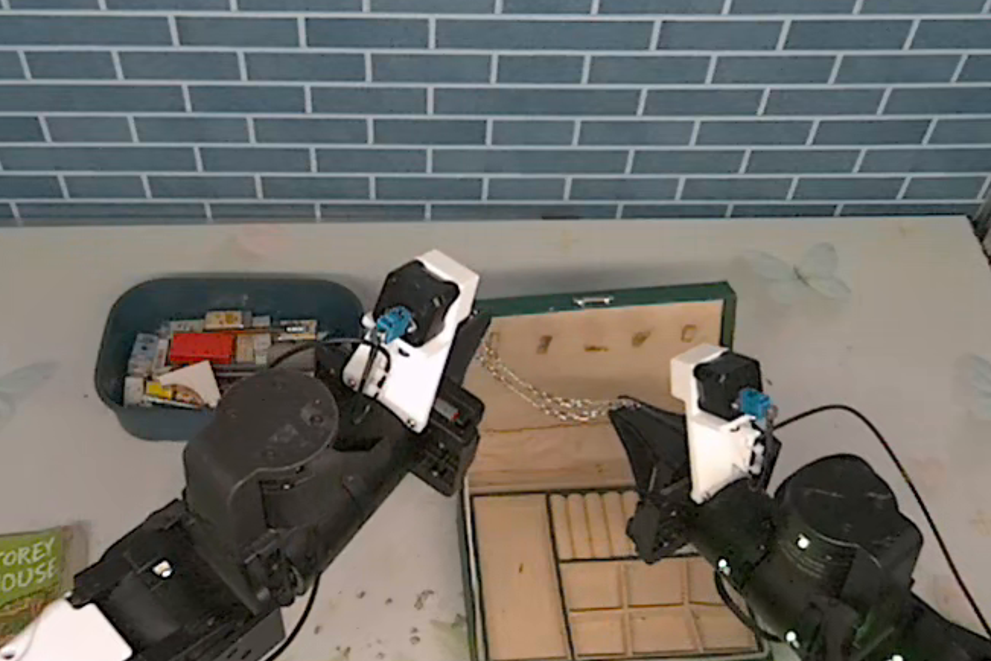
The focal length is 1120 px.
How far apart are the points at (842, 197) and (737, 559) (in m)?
0.704
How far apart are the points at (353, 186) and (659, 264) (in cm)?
34.3
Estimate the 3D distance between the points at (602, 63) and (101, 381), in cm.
56.7
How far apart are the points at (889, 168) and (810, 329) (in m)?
0.211
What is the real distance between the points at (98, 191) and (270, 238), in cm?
19.8
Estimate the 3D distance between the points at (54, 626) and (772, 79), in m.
0.888
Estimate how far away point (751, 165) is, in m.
1.208
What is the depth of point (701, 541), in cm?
69.3
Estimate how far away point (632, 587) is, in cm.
91.1
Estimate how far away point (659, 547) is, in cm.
71.5
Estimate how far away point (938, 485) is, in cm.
104.1
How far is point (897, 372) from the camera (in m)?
1.115
